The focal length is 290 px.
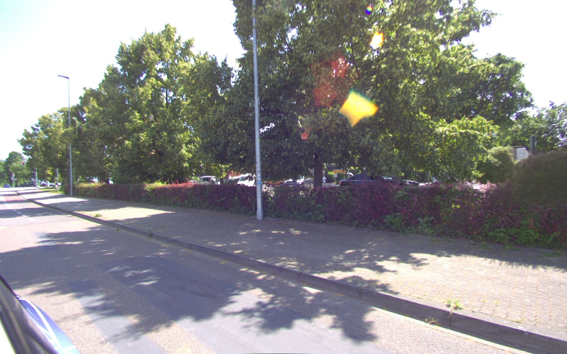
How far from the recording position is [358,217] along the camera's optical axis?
7182 millimetres

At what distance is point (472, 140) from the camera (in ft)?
26.9

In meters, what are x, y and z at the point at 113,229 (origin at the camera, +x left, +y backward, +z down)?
(5.27, -9.38, 1.65)

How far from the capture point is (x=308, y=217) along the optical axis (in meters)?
8.16

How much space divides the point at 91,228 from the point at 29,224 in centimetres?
309

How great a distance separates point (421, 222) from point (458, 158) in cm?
307

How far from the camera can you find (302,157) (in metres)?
9.54

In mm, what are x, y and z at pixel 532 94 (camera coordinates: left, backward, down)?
(-14608, -16992, -4587)

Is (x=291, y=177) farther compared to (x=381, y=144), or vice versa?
(x=291, y=177)

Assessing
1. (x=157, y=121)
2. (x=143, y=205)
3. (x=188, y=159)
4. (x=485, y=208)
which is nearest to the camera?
(x=485, y=208)

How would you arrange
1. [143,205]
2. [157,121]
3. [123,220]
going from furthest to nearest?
[157,121], [143,205], [123,220]

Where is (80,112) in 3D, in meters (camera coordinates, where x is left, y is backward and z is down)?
(17.94, -26.61, -5.59)

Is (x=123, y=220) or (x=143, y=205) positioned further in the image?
(x=143, y=205)

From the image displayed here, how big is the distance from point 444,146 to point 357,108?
312cm

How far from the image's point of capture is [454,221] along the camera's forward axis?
5.84 metres

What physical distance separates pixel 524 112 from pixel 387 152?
15901 millimetres

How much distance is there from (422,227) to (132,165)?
55.2 feet

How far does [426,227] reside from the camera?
617cm

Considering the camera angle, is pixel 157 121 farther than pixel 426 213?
Yes

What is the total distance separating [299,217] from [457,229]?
3.89 m

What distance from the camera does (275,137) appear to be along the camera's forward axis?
10.5m

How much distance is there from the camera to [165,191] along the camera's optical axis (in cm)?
1357

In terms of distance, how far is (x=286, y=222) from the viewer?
28.0 feet
